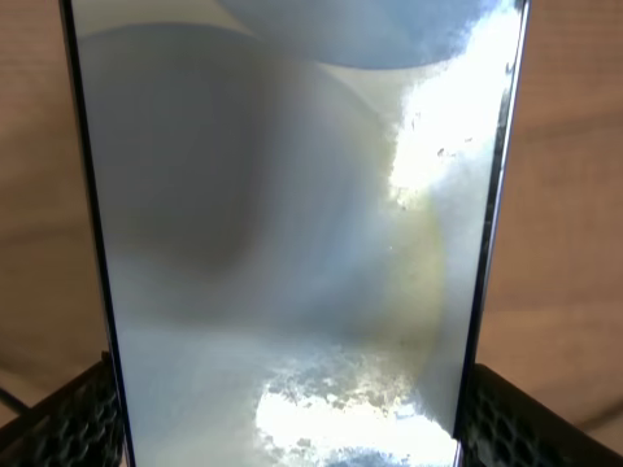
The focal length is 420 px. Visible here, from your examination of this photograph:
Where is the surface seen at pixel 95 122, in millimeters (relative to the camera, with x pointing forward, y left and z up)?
(71, 37, 19)

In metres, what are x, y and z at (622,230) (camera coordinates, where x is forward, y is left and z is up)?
(0.247, -0.178, 0.002)

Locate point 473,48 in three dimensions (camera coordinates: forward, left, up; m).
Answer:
(0.071, -0.027, 0.031)

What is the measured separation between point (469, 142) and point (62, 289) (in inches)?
7.22

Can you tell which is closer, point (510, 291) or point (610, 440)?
point (510, 291)

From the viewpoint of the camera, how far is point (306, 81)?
72 millimetres

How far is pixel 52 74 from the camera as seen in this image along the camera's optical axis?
15.7cm

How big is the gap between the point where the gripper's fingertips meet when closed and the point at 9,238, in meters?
0.15

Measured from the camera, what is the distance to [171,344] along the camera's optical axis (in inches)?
3.33

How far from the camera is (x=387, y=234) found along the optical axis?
0.261 ft

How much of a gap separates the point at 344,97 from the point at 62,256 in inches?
6.35

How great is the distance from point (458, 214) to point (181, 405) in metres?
0.07

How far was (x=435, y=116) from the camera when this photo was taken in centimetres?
7.4

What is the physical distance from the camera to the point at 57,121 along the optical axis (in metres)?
0.16

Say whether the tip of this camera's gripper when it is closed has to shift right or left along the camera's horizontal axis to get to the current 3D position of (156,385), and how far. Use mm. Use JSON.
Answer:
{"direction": "left", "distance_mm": 28}

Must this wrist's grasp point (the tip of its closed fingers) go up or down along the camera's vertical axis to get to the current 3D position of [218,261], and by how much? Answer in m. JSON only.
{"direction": "up", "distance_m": 0.029}

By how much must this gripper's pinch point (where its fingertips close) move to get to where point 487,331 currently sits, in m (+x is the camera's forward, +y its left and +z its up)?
(0.154, -0.107, -0.023)

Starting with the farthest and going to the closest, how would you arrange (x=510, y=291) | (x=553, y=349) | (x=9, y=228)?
(x=553, y=349) → (x=510, y=291) → (x=9, y=228)

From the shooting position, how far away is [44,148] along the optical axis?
16.5cm

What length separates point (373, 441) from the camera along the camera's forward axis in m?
0.09

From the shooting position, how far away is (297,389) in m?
0.09

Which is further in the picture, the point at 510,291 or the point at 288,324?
the point at 510,291

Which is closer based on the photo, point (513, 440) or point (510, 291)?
point (513, 440)

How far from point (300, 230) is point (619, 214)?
0.24m

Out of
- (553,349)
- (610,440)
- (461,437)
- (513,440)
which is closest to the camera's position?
(513,440)
